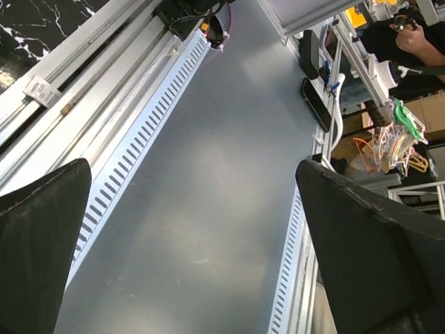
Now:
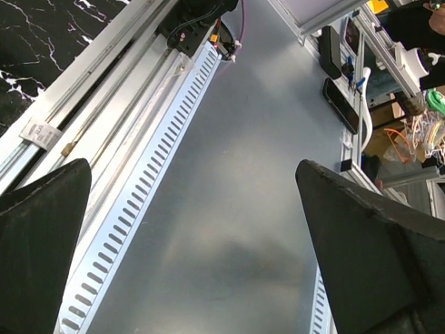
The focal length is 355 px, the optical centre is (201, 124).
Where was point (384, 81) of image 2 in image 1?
[356, 91]
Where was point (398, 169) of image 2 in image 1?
[362, 176]
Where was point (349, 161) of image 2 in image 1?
[319, 155]
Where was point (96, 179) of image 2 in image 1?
[91, 140]
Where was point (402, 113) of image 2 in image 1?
[371, 123]
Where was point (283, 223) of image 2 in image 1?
[256, 202]
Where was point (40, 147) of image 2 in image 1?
[41, 104]
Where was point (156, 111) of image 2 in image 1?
[149, 86]
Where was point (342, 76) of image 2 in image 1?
[319, 78]
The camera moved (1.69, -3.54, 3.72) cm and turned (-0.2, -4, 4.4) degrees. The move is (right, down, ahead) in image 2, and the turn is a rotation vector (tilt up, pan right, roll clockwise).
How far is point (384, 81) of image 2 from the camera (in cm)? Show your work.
In image 1: (356, 91)
Lens distortion: small
Corrected for the turn = (356, 91) rotated by (0.2, 4, -4.4) degrees = (383, 75)
Shift in y = 75 - 81 = -6 px, too small to triangulate
Depth by eye ≈ 132.8 cm
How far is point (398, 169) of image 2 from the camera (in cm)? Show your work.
In image 1: (362, 176)
Lens distortion: small
Corrected for the turn = (362, 176) rotated by (0.2, 4, -4.4) degrees = (396, 163)
Shift in y = 163 - 169 = -6 px, too small to triangulate
Depth by eye ≈ 278.8 cm
